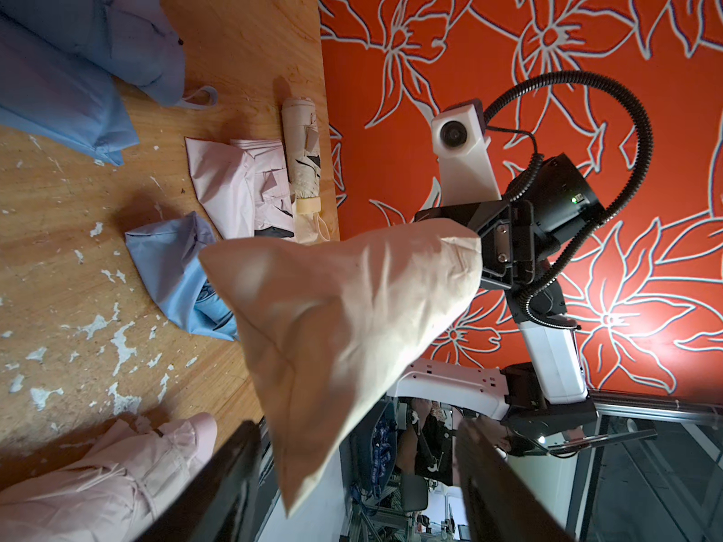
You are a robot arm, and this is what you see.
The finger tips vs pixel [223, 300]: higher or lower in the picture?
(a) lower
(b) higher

(a)

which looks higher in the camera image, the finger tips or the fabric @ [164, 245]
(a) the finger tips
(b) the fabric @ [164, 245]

(b)

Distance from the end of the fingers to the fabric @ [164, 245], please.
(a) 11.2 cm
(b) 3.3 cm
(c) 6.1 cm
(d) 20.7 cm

(d)

